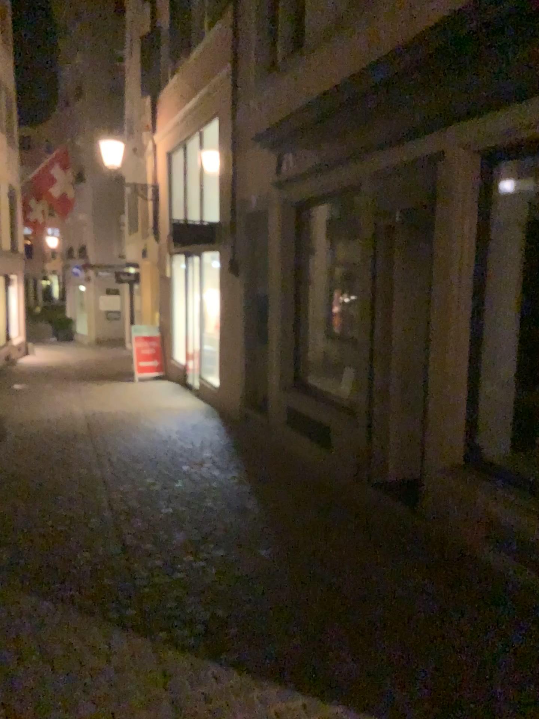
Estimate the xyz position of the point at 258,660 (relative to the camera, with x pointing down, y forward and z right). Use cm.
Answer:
(136, 266, -4)

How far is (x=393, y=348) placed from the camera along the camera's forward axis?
4992 millimetres

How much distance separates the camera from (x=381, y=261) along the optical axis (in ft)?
16.0

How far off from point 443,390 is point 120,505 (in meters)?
2.59

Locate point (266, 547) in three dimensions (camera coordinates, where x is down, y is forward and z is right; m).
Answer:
(1.25, 3.87, -0.01)

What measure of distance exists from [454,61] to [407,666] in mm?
3325

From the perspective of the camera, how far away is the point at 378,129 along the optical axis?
4508mm

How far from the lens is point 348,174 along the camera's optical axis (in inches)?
193

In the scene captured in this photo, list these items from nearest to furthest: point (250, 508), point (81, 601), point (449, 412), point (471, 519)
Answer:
point (81, 601)
point (471, 519)
point (449, 412)
point (250, 508)

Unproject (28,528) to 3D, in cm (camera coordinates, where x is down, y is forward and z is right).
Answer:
(122, 420, -167)

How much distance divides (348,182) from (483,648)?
3.52 m

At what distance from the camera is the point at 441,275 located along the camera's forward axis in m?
3.95

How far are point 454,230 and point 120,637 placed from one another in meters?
3.01

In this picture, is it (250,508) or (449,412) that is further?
(250,508)

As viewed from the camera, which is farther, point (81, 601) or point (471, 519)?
point (471, 519)

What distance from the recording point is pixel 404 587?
10.9 ft

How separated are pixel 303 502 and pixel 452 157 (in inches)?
107

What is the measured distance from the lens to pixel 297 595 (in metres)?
3.26

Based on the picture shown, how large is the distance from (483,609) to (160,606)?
5.41 ft

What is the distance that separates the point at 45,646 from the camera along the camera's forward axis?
2.80 m

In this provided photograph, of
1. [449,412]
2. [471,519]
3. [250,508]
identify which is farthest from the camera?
[250,508]

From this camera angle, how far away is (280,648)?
9.02 feet
